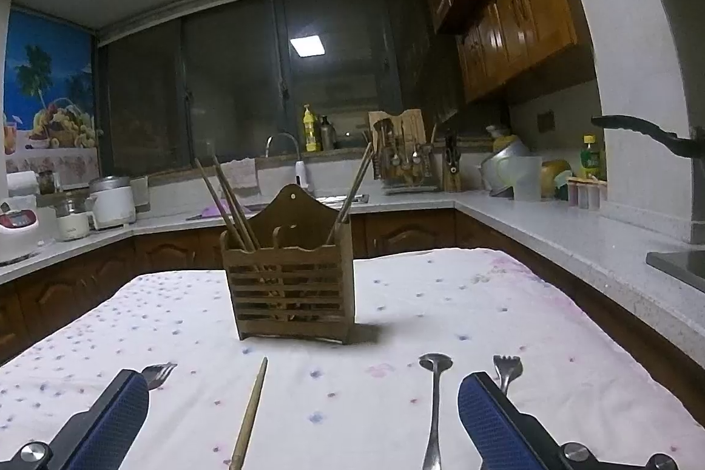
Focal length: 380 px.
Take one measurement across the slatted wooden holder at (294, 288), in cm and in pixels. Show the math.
True span: about 19.0 cm
Edge pixels: (284, 187), (290, 337)
Apparent span = sqrt((290 - 284)^2 + (337 - 187)^2) = 150 px
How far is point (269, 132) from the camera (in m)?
2.130
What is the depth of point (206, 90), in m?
2.156
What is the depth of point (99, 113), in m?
2.240
